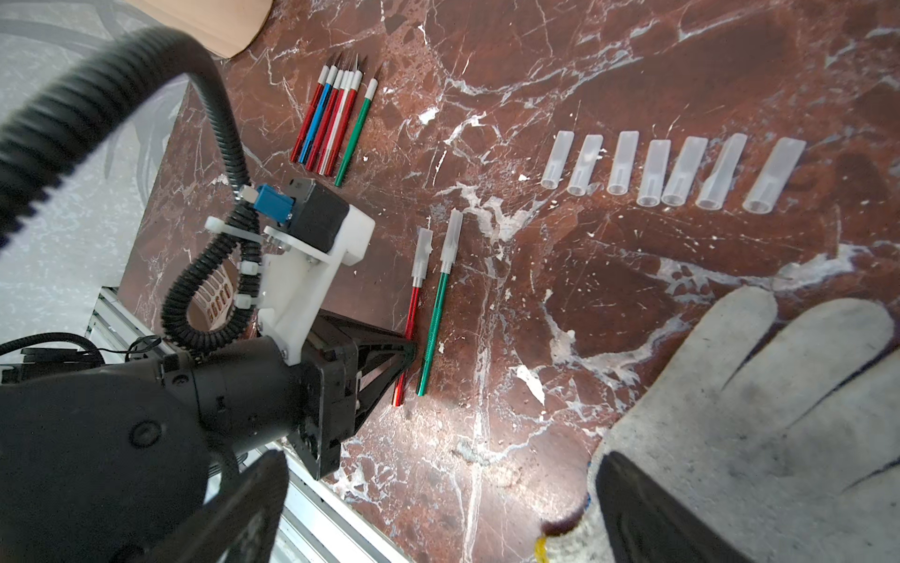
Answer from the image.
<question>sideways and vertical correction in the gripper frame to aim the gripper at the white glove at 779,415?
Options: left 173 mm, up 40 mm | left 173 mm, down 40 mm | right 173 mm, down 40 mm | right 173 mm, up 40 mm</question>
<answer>right 173 mm, down 40 mm</answer>
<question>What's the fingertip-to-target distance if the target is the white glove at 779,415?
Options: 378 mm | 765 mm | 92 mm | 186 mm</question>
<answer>186 mm</answer>
